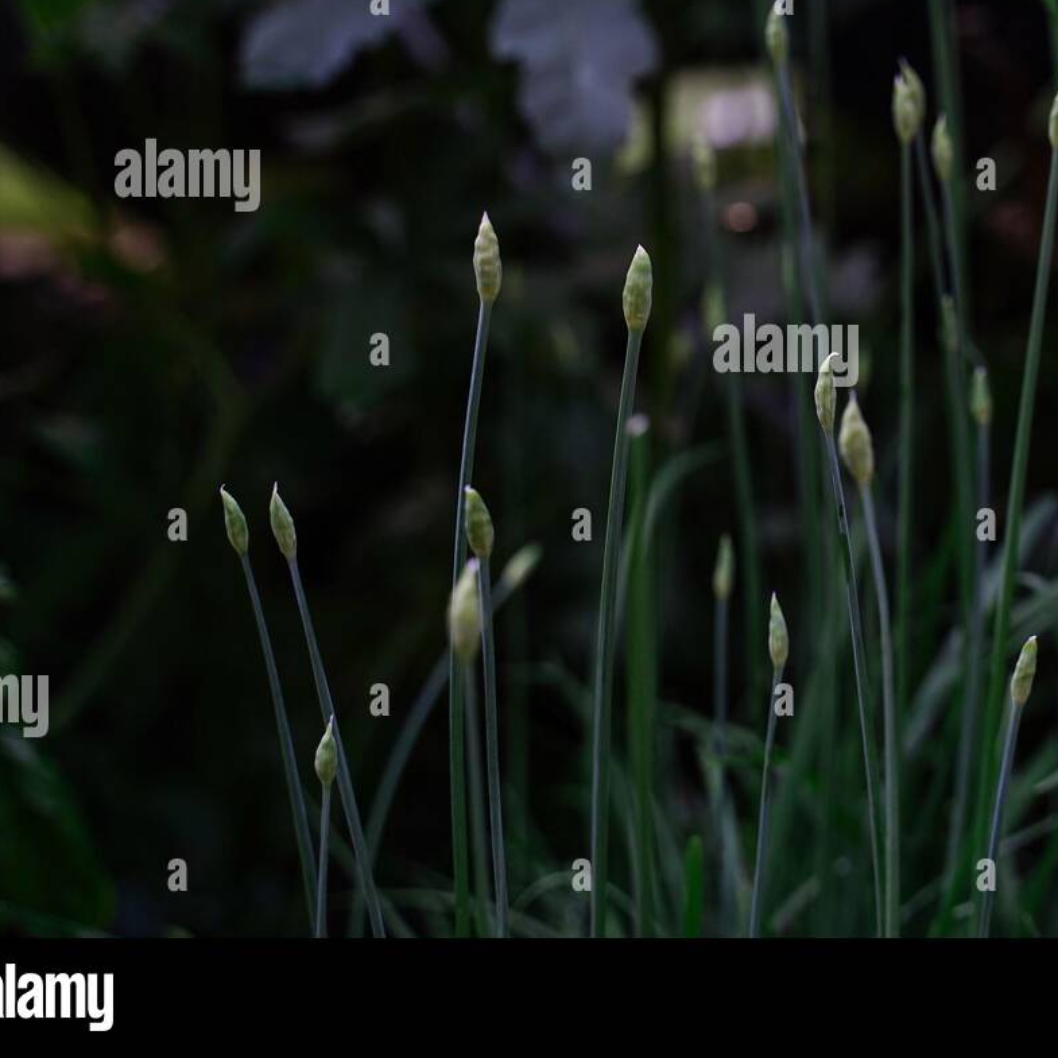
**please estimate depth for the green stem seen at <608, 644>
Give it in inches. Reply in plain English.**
The distance from the camera to the green stem seen at <608, 644> is 21 in.

